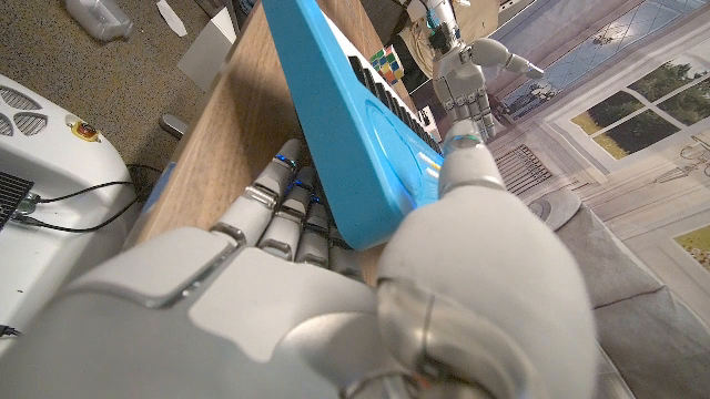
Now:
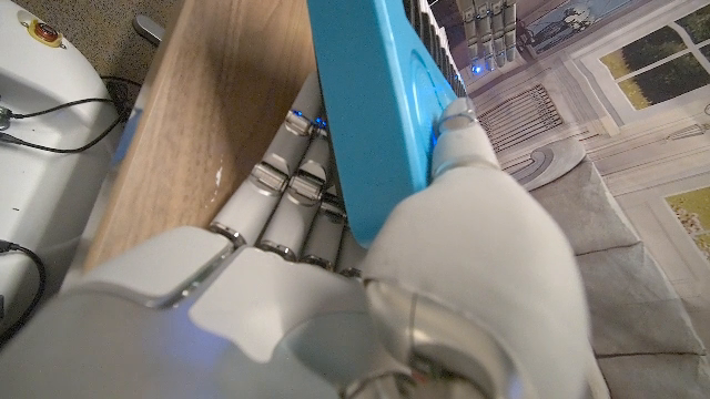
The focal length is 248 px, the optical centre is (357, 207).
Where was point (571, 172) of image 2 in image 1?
[572, 220]
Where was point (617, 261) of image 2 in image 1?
[646, 309]
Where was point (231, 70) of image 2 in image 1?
[251, 135]
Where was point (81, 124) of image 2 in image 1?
[101, 205]
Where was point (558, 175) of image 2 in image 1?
[560, 224]
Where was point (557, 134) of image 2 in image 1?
[549, 186]
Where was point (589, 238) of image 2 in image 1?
[609, 286]
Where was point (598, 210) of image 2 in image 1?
[609, 255]
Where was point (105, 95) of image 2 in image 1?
[128, 179]
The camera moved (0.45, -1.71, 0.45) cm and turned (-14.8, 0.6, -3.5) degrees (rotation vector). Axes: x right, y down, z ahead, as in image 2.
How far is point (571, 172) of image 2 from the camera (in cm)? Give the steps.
In image 1: (572, 220)
Lens distortion: small
Without the rotation = (572, 220) rotated by (14.8, -0.6, 3.5) degrees = (571, 169)
Shift in y = 169 - 172 = -3 px, too small to triangulate
Estimated depth ≈ 60.8 cm
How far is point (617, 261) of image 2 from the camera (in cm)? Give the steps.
In image 1: (646, 309)
Lens distortion: small, but non-square pixels can throw off triangulation
Estimated depth ≈ 52.0 cm
